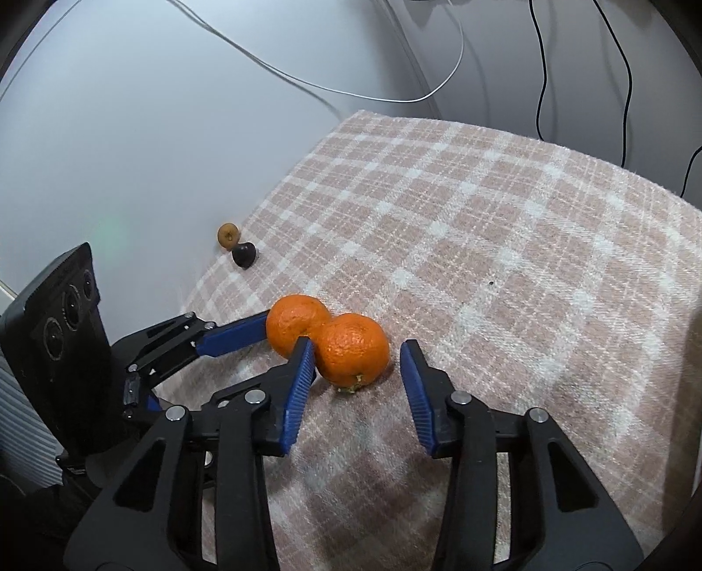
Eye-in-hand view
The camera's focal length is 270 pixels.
[INFO] closer to camera (the spot at [369, 334] vs the spot at [433, 437]): spot at [433, 437]
[INFO] closer to camera (the spot at [160, 204] vs the spot at [352, 367]): spot at [352, 367]
[INFO] closer to camera (the spot at [210, 173] vs the spot at [256, 413]): spot at [256, 413]
[INFO] camera-to-spot at [171, 227] distance (cm): 24.8
[INFO] the spot at [210, 173] / the spot at [171, 227] distance (cm): 7.4
